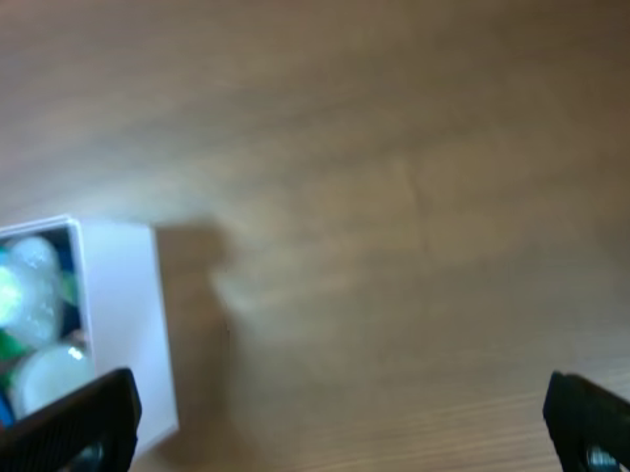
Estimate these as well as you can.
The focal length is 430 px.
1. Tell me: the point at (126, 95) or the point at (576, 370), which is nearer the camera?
the point at (576, 370)
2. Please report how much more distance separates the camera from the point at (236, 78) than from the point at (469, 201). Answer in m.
0.061 meters
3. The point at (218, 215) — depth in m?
0.402 meters
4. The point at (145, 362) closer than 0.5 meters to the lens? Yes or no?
yes
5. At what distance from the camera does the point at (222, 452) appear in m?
0.389 meters
